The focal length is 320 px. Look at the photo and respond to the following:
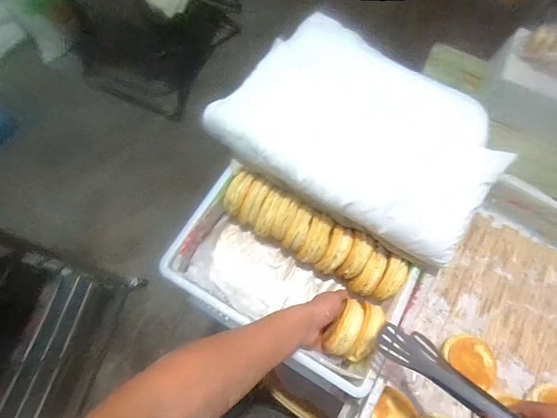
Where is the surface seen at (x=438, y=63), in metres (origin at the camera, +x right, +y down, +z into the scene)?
(0.710, -0.644, 1.421)

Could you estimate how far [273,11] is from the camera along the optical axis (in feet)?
7.186

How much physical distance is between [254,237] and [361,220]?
0.259 m

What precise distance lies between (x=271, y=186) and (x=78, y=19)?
4.795 feet

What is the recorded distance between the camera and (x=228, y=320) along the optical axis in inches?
21.52

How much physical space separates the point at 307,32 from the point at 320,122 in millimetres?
224

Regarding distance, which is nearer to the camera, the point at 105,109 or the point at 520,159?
the point at 520,159

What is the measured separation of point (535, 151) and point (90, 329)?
158.8 cm

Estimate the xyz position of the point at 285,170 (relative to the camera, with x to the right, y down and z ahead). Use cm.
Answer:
(1.3, -6.8, 56.9)

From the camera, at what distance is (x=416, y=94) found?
70.8cm

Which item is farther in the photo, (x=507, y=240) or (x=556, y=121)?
(x=556, y=121)

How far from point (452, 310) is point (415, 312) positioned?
0.178 metres

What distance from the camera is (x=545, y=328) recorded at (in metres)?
0.680

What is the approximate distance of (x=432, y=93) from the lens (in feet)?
2.324

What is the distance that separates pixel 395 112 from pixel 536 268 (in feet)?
1.534

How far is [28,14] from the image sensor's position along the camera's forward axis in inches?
74.01

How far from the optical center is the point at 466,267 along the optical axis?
707 mm

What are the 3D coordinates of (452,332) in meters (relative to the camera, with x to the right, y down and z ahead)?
(0.353, 0.251, 0.655)

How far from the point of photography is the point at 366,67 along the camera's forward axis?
2.374ft

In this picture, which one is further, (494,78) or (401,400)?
(494,78)

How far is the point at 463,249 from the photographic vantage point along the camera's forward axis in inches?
28.37

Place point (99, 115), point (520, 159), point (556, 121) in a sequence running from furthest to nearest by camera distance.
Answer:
point (99, 115) > point (520, 159) > point (556, 121)

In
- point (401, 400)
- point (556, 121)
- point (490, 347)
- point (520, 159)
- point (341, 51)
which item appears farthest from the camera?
point (520, 159)
